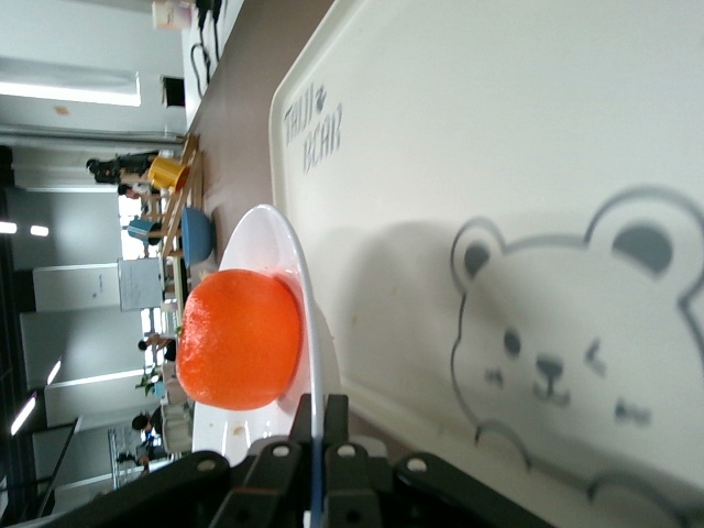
the orange width, estimated: 2 inches
sensor-to-orange distance: 8 inches
